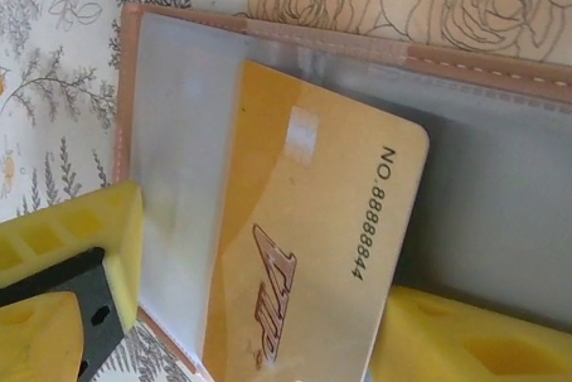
### hey which is nearer the gripper tips, the card holder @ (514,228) or the tan card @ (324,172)? Answer in a sentence.
From the fingertips, the nearer of the card holder and the tan card is the tan card.

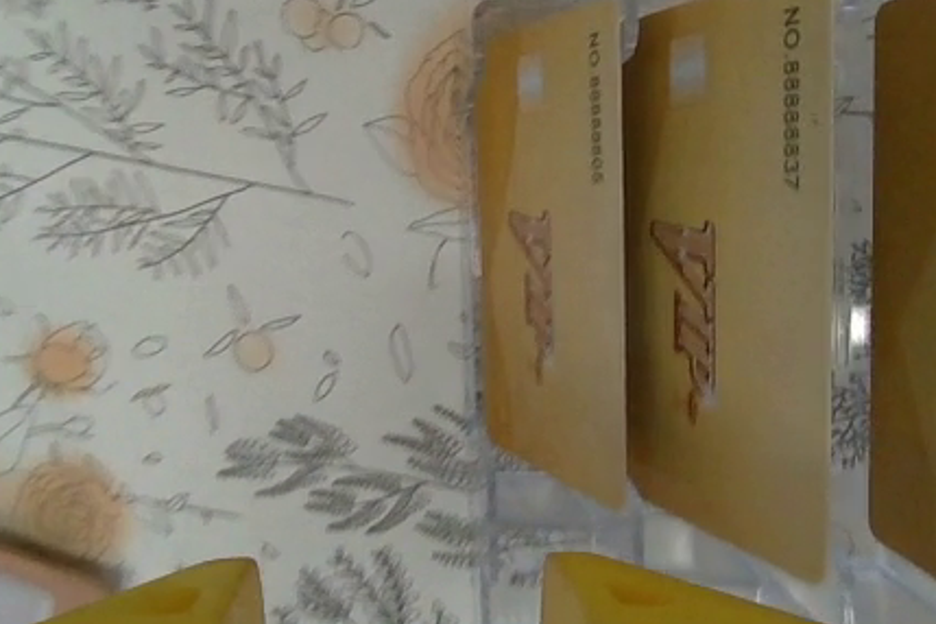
### hey which is nearer the gripper tips, the card @ (727,75) or the floral cloth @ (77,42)? Answer in a sentence.
From the fingertips, the nearer of the card @ (727,75) and the floral cloth is the card.

